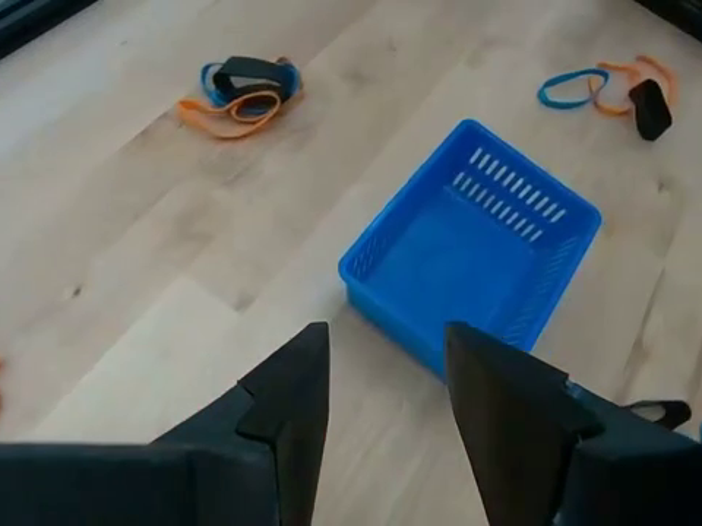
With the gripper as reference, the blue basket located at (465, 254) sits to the right.
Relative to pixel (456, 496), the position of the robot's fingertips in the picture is higher.
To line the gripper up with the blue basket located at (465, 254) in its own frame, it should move 79 millimetres to the right and 53 millimetres down.
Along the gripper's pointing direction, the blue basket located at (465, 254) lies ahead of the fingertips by 230 millimetres.
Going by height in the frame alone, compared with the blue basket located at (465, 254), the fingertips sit lower.
